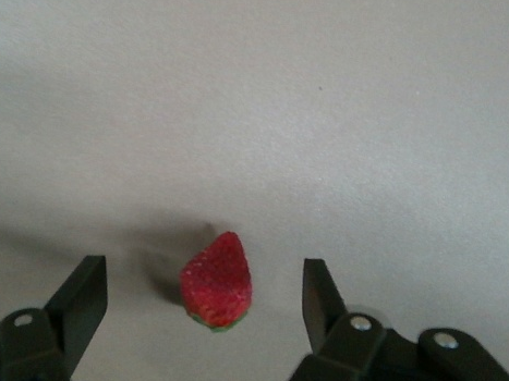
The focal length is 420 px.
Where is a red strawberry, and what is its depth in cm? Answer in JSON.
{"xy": [217, 283], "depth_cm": 16.2}
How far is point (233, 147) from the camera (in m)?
0.188
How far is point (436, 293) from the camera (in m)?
0.209
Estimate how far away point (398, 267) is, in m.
0.205
